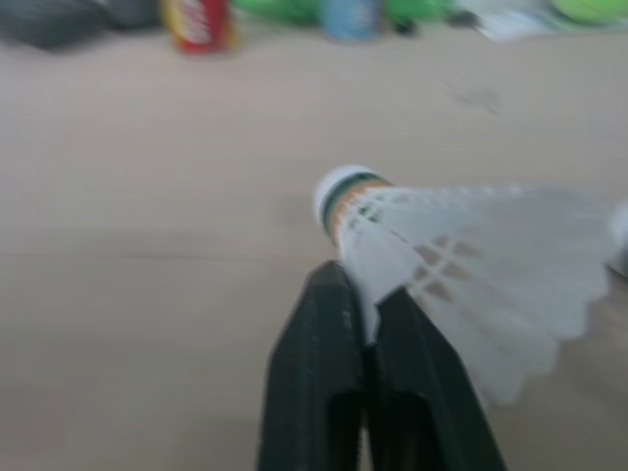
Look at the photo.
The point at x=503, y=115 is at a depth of 22.0 centimetres.
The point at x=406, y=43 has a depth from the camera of 34.8 centimetres.
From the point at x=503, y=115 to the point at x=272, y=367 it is 21.6 centimetres.
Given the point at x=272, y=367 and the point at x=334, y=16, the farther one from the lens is the point at x=334, y=16.
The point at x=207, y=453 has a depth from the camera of 7.2 centimetres.
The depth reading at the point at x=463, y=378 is 6.2 centimetres.
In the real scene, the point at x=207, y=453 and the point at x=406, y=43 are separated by 36.7 centimetres, point to point.
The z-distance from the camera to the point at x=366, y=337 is 7.0 centimetres.
